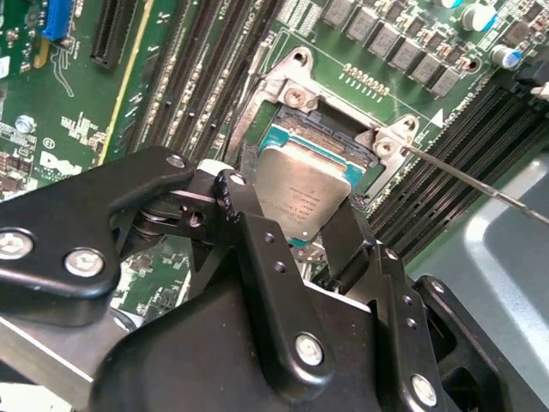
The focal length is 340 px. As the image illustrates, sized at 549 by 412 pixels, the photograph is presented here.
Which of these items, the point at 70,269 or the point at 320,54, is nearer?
the point at 70,269

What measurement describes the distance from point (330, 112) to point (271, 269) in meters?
0.092

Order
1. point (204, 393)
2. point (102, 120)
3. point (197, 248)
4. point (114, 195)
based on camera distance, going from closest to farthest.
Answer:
point (204, 393) < point (114, 195) < point (197, 248) < point (102, 120)

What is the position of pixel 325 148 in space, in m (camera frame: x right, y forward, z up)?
(0.023, 0.147, 0.024)

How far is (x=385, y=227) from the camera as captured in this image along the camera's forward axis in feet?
0.587

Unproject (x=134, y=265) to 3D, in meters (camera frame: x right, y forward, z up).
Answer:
(-0.082, 0.200, -0.036)

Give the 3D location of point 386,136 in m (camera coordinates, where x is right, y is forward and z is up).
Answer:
(0.049, 0.147, 0.030)

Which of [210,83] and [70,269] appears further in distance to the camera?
[210,83]

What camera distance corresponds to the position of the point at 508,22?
126mm

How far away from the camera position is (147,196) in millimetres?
89

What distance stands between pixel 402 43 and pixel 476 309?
0.121 m

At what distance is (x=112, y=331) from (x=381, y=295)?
69 millimetres

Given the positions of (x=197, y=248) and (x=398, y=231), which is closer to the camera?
(x=197, y=248)

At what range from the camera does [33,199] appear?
0.067 metres

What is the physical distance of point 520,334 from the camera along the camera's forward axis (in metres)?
0.134

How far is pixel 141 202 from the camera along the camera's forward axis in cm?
8.8

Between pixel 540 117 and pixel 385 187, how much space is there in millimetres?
70

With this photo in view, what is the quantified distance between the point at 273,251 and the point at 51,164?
0.449 ft

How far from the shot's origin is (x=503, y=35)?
5.03 inches

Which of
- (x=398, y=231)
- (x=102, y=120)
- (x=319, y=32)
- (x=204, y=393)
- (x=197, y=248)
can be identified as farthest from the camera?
(x=398, y=231)

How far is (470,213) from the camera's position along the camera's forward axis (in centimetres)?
17.5

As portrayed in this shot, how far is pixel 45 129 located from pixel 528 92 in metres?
0.204

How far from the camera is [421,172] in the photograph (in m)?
0.157
